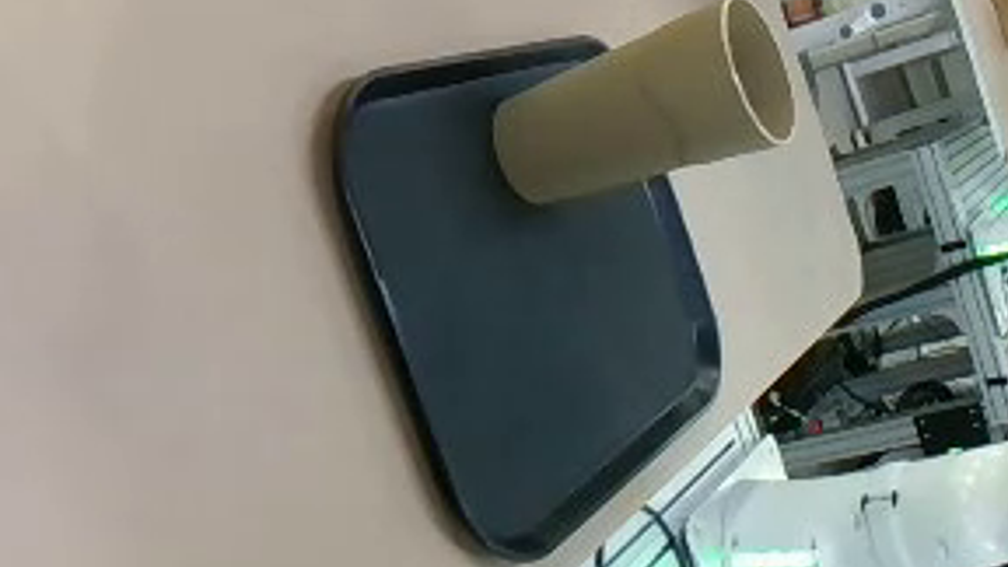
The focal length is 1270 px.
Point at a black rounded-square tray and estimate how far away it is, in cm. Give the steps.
Location: (554, 348)
Endpoints: (455, 60), (611, 495)
Apparent span = sqrt((611 - 455)^2 + (495 - 60)^2) = 462 px
Actual span: about 26.6 cm
Distance = focal length * actual span / apparent span = 1270 * 26.6 / 462 = 73.1 cm
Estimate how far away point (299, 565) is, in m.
0.53
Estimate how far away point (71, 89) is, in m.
0.47
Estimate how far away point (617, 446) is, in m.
0.77
